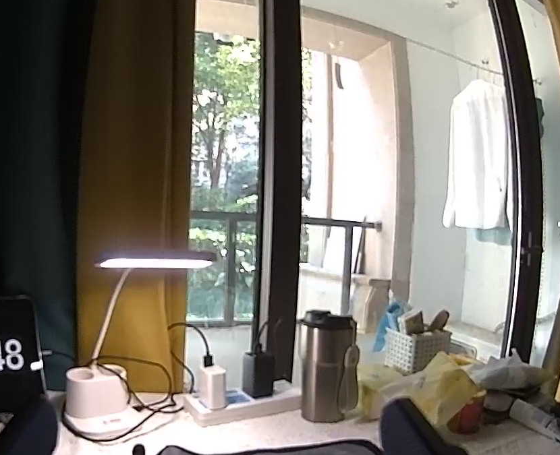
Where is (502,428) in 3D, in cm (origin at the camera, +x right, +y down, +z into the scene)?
(35.9, 28.7, 51.7)

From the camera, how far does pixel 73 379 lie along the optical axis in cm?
48.5

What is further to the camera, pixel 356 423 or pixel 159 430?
pixel 356 423

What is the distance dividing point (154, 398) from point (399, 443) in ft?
1.92

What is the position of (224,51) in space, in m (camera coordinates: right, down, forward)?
(-0.107, -0.383, 0.833)

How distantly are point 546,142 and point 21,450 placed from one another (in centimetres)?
253.8

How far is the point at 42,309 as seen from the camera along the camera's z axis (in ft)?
1.80

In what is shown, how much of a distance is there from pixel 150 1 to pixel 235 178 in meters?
0.44

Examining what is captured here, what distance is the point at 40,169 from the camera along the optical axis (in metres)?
0.53

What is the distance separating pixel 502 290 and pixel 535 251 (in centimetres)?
77.1

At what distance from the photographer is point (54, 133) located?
20.82 inches

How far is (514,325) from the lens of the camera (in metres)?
1.10

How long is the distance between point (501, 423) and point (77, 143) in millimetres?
776

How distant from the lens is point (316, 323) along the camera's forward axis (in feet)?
1.91

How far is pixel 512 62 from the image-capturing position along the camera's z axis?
3.725 ft

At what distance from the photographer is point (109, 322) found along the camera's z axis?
0.55m

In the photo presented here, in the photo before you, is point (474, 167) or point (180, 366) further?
point (474, 167)

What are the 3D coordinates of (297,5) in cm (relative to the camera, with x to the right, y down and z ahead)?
(5.4, -49.3, 82.4)

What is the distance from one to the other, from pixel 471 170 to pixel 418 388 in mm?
1406

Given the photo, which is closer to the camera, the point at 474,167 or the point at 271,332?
the point at 271,332

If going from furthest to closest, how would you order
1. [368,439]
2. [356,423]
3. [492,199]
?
[492,199]
[356,423]
[368,439]

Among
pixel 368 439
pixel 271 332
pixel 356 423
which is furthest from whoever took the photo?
pixel 271 332

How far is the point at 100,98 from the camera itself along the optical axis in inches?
21.04
